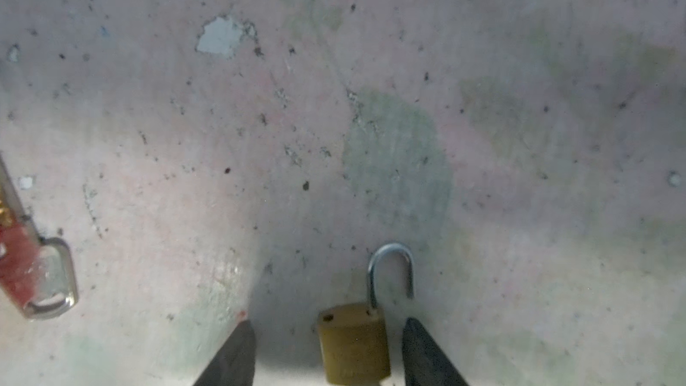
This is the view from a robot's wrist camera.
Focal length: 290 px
How far apart are the jaw tips and the silver key at (29, 268), in centimeters?

About 9.6 cm.

